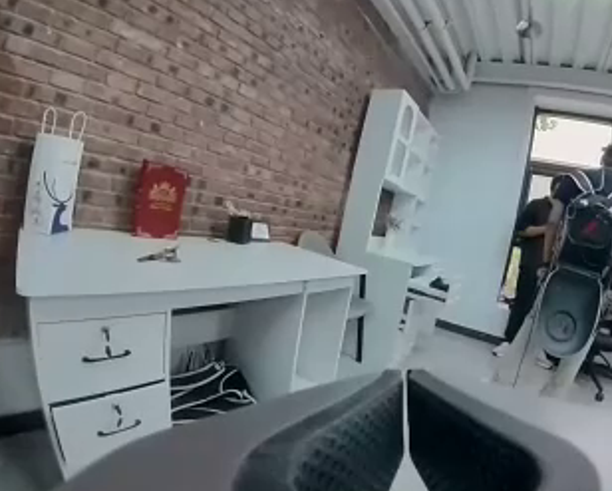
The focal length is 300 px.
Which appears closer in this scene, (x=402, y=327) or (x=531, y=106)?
(x=402, y=327)

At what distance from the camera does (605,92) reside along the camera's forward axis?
165.9cm

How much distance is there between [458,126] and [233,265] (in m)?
2.720

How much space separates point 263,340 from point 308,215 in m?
0.875

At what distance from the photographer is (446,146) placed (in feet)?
8.896

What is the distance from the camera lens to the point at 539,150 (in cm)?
235.2

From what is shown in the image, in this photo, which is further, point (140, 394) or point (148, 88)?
point (148, 88)

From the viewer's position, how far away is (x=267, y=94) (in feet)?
4.718

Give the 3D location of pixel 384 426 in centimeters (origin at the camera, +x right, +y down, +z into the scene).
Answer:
(2.4, 6.3, 9.3)

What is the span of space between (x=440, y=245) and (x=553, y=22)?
2286mm

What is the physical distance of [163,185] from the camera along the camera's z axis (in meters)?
1.119

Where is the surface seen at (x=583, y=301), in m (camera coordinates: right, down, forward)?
(1.312, 0.304, 1.043)

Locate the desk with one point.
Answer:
(161, 253)

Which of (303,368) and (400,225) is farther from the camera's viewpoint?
(400,225)

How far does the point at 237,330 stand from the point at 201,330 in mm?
160

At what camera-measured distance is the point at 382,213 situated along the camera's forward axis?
8.235 ft

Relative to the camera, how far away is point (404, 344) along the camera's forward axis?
1.922m

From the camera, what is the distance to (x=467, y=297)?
8.428 ft
